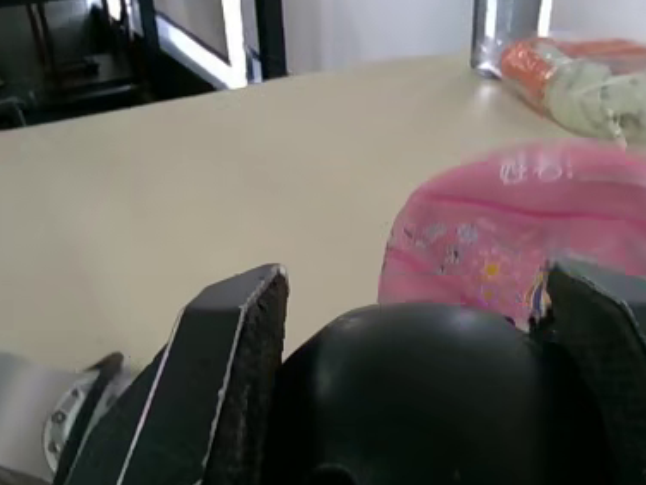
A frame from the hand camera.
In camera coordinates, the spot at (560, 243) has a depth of 11.7 in.
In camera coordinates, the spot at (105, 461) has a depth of 2.4 in.
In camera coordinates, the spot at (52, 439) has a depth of 9.6 in.
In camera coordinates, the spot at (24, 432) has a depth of 9.7 in.
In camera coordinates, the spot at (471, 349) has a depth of 3.1 in.
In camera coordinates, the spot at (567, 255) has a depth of 11.5 in.
